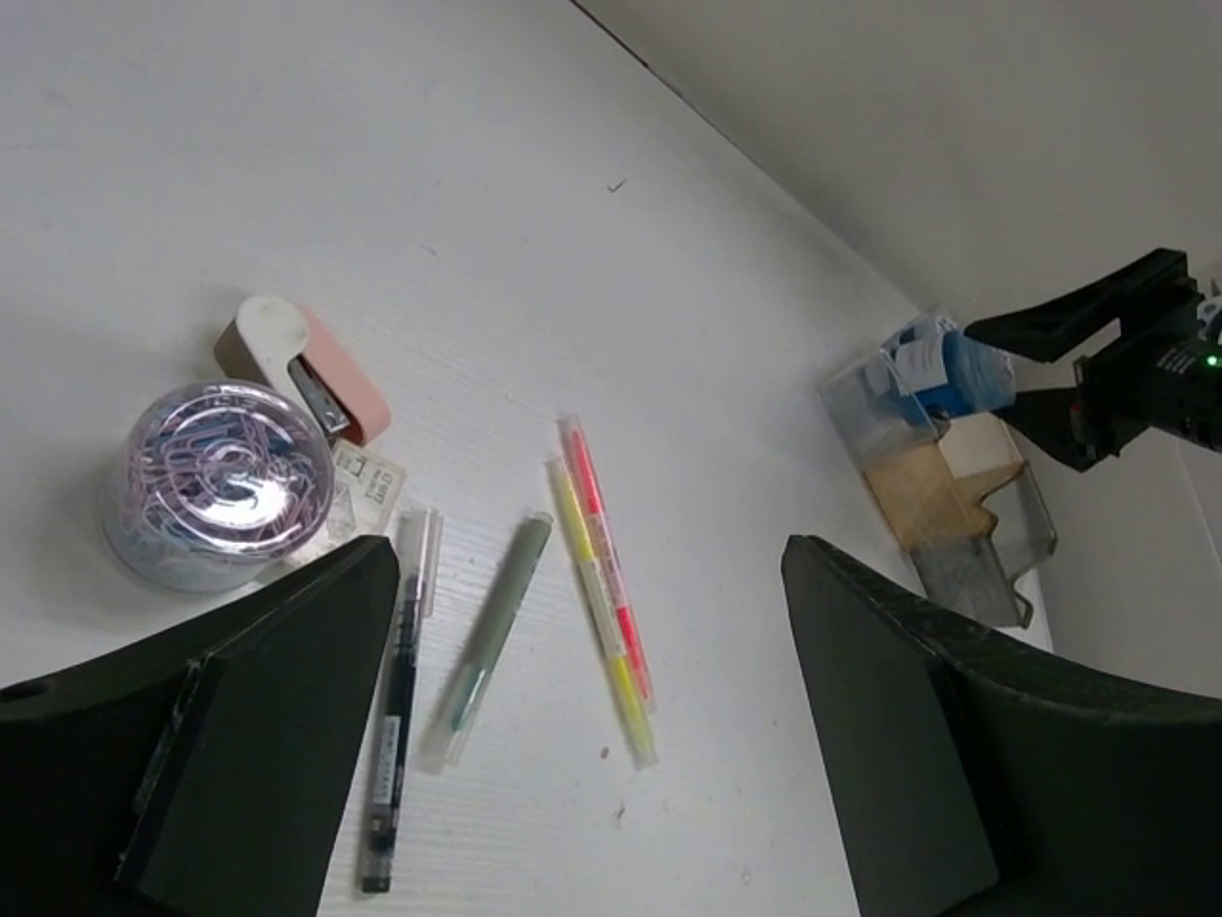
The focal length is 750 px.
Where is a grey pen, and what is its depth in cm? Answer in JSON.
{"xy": [455, 717], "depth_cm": 28.8}
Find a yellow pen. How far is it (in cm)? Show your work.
Position in the image: (562, 482)
Edge pixels: (554, 459), (649, 766)
Span in pixels = √((649 − 554)² + (766 − 459)²) = 321 px
Real span ≈ 15.3 cm
Distance from the camera = focal length × real span / span in pixels = 750 × 15.3 / 321 = 35.7 cm
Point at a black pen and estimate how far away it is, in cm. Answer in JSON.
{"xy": [417, 543], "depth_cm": 30.3}
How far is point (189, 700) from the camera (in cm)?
7.8
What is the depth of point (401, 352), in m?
0.332
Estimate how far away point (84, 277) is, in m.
0.254
